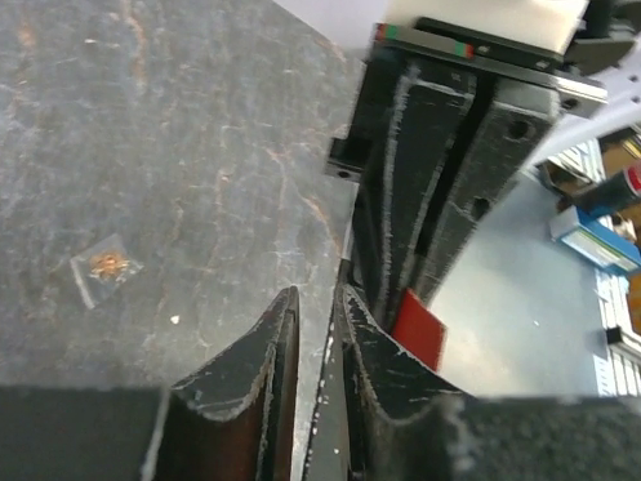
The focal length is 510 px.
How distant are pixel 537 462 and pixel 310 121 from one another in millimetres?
610

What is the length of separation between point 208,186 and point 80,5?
22.2 cm

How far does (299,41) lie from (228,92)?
163mm

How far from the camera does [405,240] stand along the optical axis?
18.6cm

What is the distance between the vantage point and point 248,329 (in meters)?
0.466

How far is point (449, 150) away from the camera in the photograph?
17.9 centimetres

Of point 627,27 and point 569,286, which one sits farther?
point 569,286

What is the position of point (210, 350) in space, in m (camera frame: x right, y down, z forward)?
(-0.095, 0.095, 0.439)

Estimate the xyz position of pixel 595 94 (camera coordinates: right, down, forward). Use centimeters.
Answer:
(9.1, -4.9, 16.6)

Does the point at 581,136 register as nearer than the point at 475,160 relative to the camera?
No

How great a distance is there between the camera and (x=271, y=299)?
19.39 inches

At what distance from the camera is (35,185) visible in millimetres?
408

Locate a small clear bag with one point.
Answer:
[105, 268]

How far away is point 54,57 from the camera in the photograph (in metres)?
0.460

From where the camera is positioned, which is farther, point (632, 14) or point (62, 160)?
point (62, 160)

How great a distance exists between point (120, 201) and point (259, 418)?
41.7cm

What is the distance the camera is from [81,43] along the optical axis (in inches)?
18.94

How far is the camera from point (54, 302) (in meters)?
0.384
